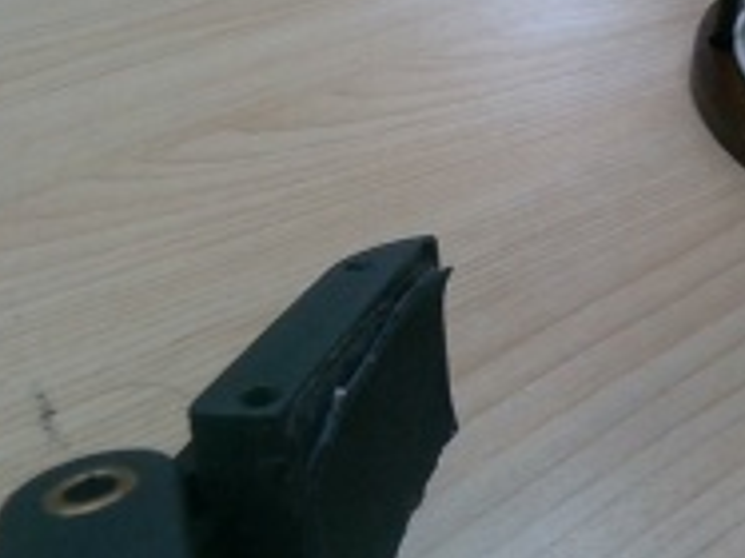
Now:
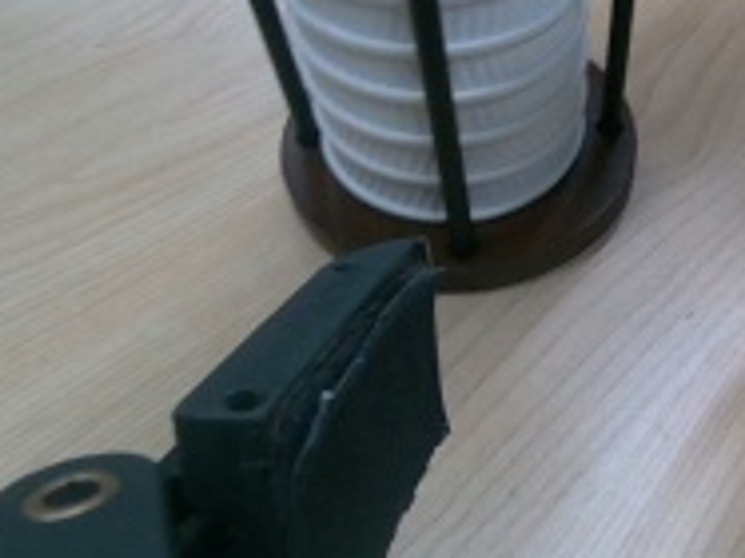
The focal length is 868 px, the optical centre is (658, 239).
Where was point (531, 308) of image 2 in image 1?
out of view
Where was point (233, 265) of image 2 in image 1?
[640, 140]
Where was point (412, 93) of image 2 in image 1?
out of view
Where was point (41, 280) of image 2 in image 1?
[475, 115]
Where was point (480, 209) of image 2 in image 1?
out of view
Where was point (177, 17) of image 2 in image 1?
out of view
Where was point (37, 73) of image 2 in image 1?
out of view
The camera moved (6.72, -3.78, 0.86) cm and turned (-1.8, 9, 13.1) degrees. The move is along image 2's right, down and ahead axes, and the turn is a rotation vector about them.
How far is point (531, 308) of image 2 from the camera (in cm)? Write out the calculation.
Same point in image 1: out of view, so can't triangulate
Estimated depth: about 24.3 cm
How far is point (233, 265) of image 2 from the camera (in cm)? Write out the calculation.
Same point in image 1: (640, 140)
Lens distortion: small
Without the rotation = (640, 140) rotated by (1.8, -9, -13.1) degrees = (477, 133)
Shift in x = 477 - 233 = 244 px
Pixels from centre = 477 - 658 = -181 px
Depth = (focal length * move right - pixels from centre * move ahead) / shift = (868 * 6.72 - (-181) * 0.86) / 244 = (5832.96 - (-155.66)) / 244 = 5988.62 / 244 = 24.5 cm
